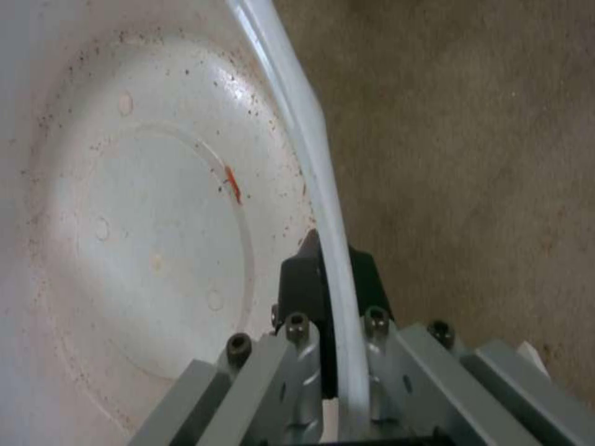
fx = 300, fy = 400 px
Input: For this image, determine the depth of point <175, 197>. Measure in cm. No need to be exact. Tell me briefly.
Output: 17 centimeters.
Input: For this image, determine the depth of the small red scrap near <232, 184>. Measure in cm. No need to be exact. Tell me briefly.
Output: 16 centimeters.
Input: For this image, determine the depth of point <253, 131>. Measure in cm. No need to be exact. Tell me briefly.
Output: 16 centimeters.
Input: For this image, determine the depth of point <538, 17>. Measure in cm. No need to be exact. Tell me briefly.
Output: 56 centimeters.
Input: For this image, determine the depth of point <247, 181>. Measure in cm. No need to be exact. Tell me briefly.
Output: 16 centimeters.
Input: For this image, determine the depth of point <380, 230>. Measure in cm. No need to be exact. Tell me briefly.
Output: 68 centimeters.
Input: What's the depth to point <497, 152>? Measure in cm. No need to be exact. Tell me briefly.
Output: Maybe 61 centimeters.
